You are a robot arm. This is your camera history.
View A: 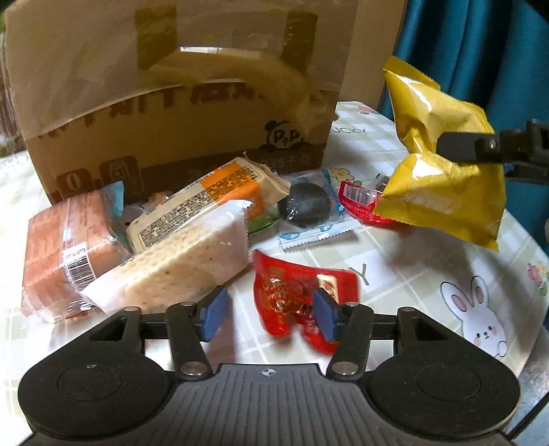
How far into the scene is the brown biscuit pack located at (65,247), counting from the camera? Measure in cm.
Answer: 11.8
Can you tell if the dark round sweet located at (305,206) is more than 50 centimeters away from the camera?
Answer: Nope.
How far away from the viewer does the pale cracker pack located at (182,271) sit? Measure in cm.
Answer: 13.2
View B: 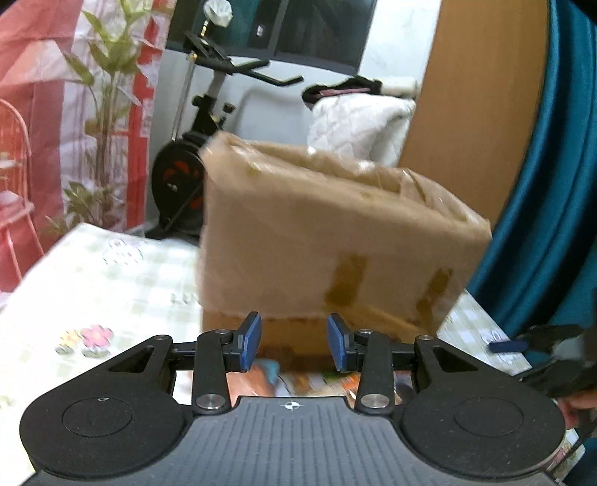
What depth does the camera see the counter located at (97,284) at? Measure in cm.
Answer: 34.6
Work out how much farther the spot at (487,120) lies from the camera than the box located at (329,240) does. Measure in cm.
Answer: 28.6
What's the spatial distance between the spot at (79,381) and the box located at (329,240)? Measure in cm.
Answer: 18.8
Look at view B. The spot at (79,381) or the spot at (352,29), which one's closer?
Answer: spot at (79,381)
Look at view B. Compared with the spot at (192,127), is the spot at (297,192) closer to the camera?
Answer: Yep.
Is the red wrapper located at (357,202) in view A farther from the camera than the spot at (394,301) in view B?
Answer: Nope.
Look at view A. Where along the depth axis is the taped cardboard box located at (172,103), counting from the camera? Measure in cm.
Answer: 16.5
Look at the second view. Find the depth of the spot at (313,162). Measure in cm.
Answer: 38.6
